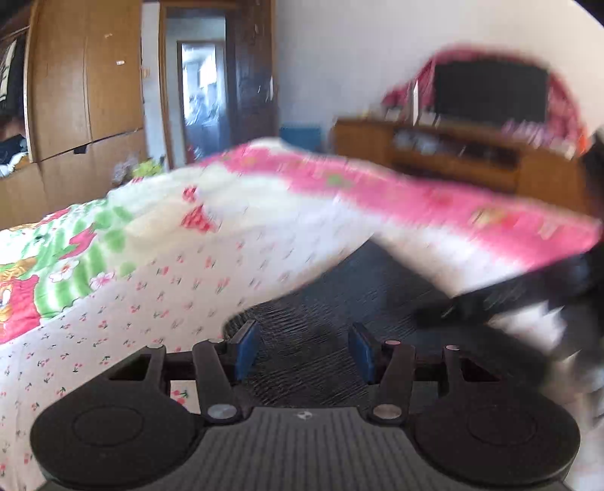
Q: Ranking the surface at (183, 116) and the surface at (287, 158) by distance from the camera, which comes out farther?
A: surface at (183, 116)
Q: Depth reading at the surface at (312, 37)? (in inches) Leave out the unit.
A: 64.7
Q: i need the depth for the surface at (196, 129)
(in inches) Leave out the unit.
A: 121.9
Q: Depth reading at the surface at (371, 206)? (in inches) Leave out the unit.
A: 22.0
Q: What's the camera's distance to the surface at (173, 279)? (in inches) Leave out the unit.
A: 13.3
